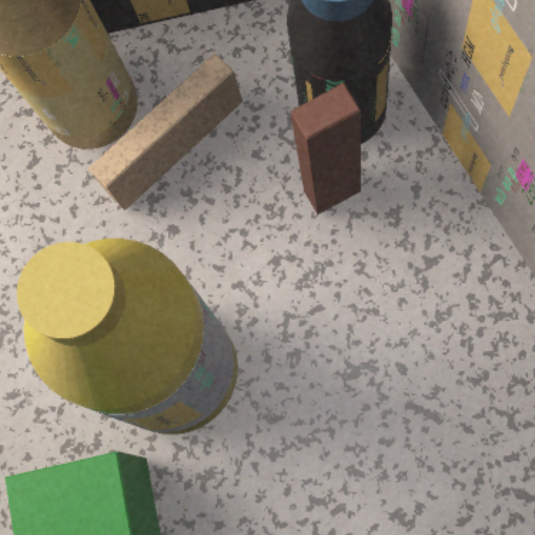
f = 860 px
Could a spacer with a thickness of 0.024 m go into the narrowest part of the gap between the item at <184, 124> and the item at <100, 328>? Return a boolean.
true
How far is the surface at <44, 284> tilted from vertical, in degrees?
90
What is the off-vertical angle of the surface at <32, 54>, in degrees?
0
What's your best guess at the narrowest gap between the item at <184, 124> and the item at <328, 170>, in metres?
0.056
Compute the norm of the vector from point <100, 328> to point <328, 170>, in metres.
0.151
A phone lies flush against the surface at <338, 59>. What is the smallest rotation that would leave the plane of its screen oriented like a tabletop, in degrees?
71
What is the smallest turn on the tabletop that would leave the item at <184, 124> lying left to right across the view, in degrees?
44
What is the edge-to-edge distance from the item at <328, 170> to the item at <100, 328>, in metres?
0.071
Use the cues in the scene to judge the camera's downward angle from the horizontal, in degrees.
73
